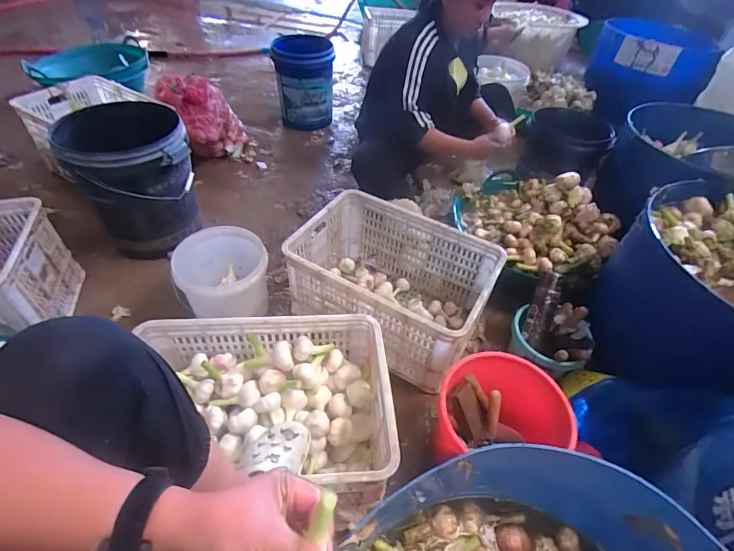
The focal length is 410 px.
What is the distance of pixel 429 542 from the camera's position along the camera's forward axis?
0.694 meters

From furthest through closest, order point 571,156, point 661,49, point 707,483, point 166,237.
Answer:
point 661,49
point 571,156
point 166,237
point 707,483

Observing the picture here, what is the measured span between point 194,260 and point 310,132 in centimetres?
120.6

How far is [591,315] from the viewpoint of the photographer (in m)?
1.131

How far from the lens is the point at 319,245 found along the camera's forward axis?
1.235 meters

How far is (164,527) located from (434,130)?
130.5 centimetres

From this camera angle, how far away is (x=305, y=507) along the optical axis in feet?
1.074

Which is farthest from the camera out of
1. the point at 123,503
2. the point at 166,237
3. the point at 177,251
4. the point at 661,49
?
the point at 661,49

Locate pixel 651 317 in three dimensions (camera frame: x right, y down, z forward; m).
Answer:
(0.694, 0.104, 1.000)

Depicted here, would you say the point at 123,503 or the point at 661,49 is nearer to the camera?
the point at 123,503

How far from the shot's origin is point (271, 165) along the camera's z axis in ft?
6.503

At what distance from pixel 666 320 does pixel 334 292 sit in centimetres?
80.5

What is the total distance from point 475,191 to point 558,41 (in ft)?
4.531

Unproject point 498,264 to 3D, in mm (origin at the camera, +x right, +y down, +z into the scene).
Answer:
(354, -30, 1104)

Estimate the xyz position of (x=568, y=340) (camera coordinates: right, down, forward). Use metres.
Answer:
(0.551, 0.178, 1.118)

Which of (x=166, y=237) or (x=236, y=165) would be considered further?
(x=236, y=165)

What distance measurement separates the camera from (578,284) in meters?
1.230

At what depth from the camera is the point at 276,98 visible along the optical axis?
8.531 ft

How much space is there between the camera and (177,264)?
1.266m

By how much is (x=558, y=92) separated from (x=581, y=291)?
1.376 metres

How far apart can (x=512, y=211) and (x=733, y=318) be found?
0.781 metres

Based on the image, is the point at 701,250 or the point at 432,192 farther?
the point at 432,192

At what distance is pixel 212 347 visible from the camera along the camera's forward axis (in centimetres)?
96.4
